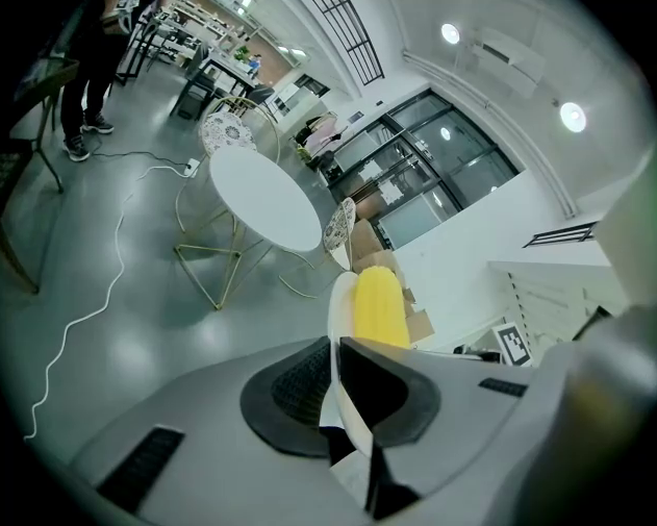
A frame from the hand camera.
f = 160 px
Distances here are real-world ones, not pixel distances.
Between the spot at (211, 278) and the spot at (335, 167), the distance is 438.0 centimeters.
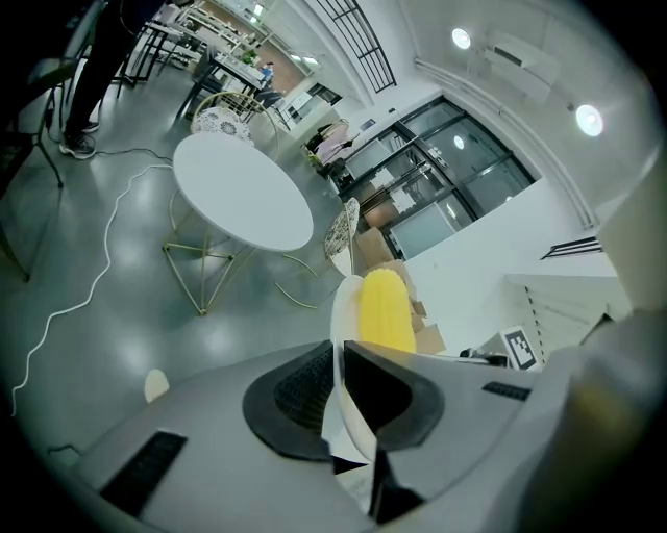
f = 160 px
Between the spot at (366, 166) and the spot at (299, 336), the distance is 434.9 centimeters.
